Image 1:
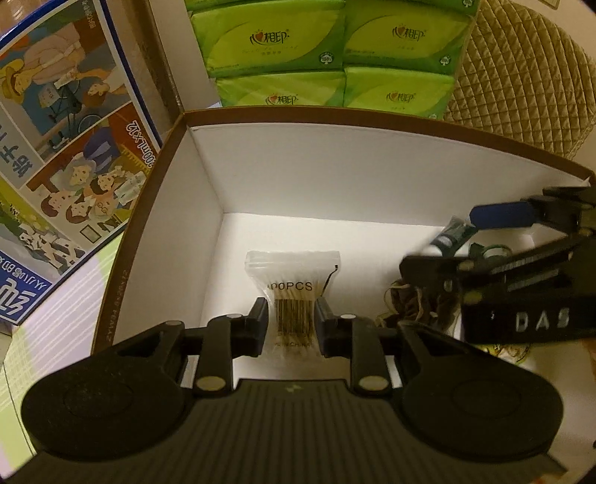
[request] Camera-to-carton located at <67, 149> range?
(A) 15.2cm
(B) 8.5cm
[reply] (A) 15.2cm
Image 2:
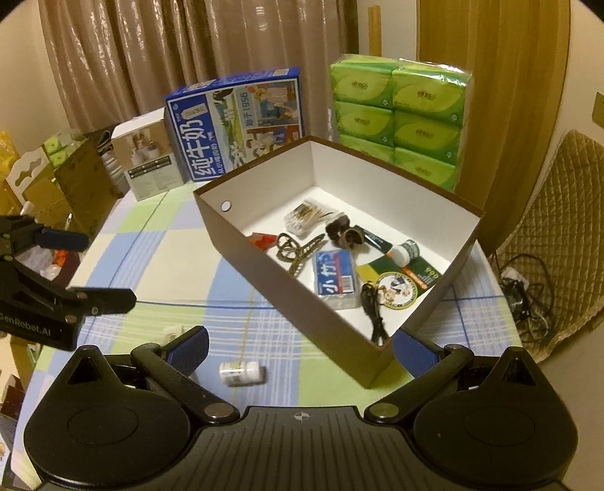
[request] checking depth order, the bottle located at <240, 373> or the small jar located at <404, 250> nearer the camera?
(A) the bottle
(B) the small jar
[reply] (A) the bottle
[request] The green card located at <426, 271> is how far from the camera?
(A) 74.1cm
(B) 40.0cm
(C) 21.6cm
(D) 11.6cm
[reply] (B) 40.0cm
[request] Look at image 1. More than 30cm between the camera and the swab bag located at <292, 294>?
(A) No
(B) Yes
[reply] (A) No
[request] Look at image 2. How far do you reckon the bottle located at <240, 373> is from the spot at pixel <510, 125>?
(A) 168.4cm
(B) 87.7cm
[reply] (B) 87.7cm
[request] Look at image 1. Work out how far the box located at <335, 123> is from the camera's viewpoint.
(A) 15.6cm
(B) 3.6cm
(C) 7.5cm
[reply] (A) 15.6cm
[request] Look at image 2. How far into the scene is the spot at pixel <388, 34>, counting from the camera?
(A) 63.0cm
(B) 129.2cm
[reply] (A) 63.0cm
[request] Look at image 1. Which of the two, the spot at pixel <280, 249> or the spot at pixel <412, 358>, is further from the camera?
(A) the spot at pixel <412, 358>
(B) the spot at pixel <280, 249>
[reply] (B) the spot at pixel <280, 249>
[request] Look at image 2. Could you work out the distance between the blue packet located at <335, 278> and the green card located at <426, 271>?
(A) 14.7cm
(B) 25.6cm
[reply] (A) 14.7cm
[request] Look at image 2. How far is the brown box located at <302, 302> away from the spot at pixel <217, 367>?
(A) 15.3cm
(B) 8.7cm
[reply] (A) 15.3cm
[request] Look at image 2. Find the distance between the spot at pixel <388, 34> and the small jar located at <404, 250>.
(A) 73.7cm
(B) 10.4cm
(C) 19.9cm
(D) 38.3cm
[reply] (A) 73.7cm
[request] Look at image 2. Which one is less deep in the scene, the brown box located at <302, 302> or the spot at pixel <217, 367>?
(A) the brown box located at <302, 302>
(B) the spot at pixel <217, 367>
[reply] (A) the brown box located at <302, 302>
